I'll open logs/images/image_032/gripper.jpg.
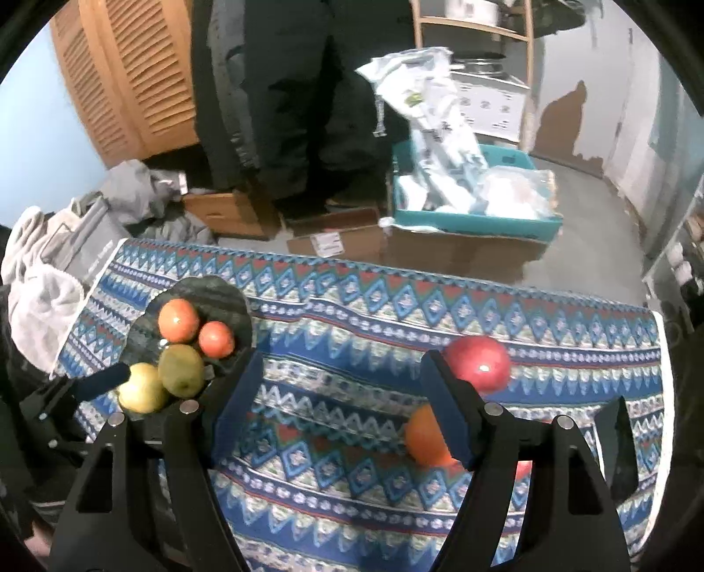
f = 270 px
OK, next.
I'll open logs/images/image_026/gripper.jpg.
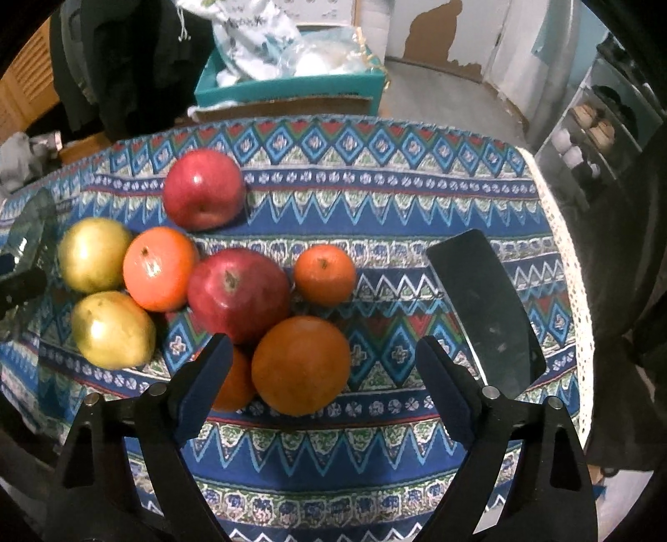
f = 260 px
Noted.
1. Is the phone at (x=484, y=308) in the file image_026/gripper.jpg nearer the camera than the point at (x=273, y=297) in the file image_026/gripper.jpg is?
no
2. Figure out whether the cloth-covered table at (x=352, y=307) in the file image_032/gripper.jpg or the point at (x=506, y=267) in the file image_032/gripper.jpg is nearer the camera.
It's the cloth-covered table at (x=352, y=307) in the file image_032/gripper.jpg.
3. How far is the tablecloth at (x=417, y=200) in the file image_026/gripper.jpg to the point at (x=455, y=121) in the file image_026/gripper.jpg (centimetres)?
They're about 99.6 cm apart.
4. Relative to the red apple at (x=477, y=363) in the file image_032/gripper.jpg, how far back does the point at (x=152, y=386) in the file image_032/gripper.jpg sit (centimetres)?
4.8 cm more distance.
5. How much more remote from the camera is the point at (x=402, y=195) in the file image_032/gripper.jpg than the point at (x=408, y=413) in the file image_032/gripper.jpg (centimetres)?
27.7 cm.
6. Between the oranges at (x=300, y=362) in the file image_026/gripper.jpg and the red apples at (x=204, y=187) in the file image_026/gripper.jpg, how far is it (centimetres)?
13.7 cm
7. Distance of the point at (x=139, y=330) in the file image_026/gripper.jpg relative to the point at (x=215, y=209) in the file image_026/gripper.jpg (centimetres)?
~10.9 cm
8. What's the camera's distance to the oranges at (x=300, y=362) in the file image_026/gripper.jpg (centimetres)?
13.1 cm, roughly.
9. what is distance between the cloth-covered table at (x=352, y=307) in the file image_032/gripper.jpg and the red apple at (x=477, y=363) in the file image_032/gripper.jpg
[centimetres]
Roughly 15.7 cm in a straight line.
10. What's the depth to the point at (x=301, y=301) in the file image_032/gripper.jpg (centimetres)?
It's about 34.7 cm away.
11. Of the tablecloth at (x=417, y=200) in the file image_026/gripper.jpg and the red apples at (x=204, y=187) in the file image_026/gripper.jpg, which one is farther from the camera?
It would be the tablecloth.
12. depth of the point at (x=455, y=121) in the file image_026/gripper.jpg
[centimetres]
It's roughly 88.1 cm from the lens.
